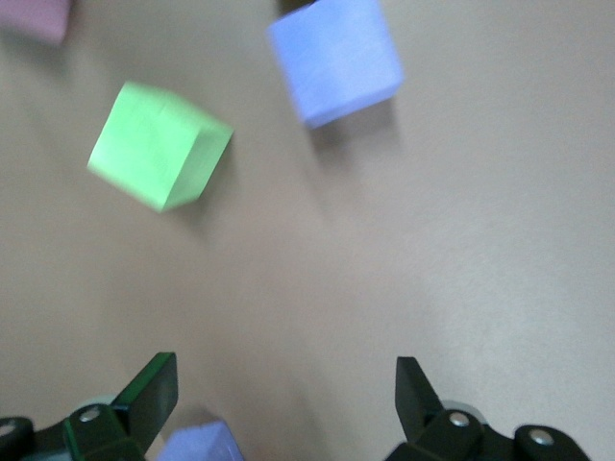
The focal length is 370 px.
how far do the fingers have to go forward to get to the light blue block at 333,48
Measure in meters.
0.062 meters.
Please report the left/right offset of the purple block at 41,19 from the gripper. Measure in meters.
Left 0.188 meters.
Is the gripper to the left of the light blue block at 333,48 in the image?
Yes.
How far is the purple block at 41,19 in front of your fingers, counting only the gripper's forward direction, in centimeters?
12.7 centimeters.
